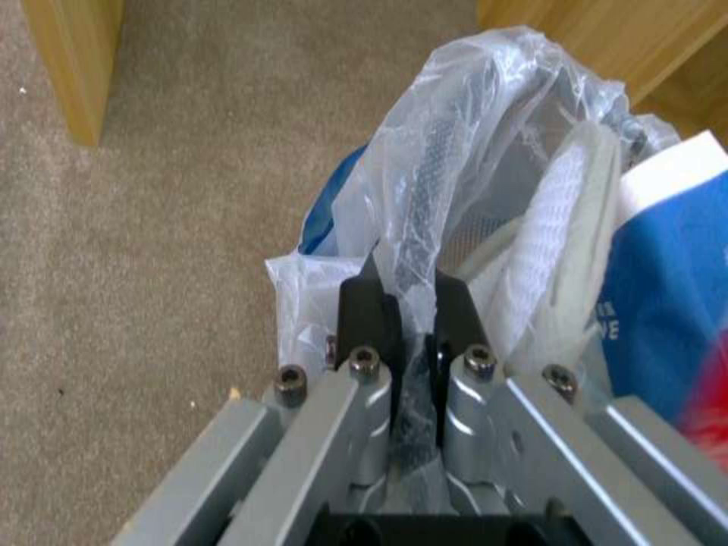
3D dist the point at 527,475 to the bag at pixel 471,114 ... 9.6 cm
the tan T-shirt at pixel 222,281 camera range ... No tan T-shirt in this image
the point at 504,457 camera range ... 8.8 cm
